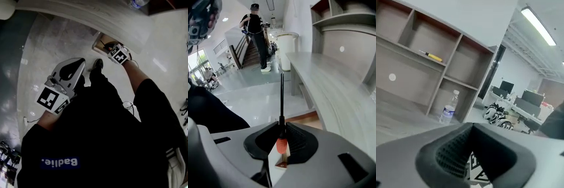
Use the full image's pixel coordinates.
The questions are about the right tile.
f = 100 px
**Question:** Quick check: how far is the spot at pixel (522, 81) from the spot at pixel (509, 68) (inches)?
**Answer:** about 39.6 inches

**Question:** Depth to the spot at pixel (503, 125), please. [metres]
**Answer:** about 2.204 metres

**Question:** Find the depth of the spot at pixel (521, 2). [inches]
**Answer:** about 52.4 inches

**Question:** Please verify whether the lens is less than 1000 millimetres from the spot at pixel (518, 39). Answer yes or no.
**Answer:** no

